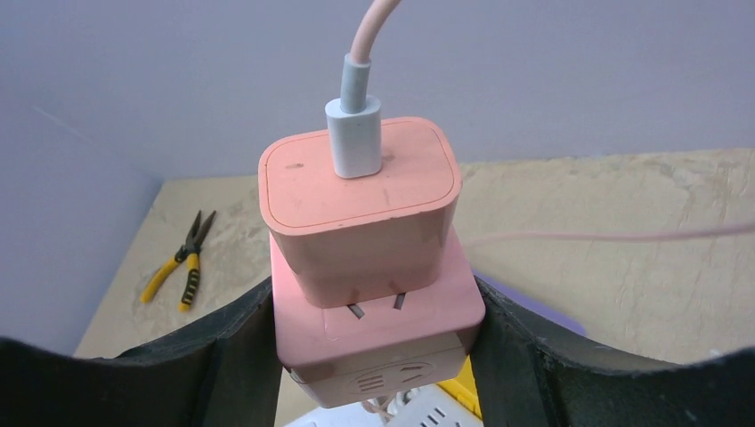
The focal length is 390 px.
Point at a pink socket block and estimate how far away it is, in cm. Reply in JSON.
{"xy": [357, 229], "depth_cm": 8.3}
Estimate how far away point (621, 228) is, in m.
0.329
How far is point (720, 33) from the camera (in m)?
0.240
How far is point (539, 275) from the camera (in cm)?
34.2
